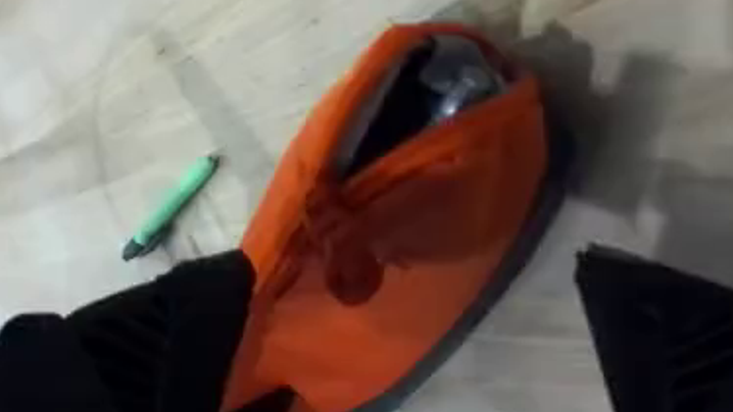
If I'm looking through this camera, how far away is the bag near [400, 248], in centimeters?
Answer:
Looks like 21.8 centimeters.
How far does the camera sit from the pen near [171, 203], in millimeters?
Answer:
The pen near [171, 203] sits about 423 millimeters away.
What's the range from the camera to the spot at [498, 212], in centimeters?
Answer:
I'd estimate 22.0 centimeters.
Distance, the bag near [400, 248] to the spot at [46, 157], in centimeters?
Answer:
Somewhere around 39.9 centimeters.
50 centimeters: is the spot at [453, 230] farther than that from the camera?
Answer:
No
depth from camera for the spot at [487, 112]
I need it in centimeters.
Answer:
20.0 centimeters from the camera.
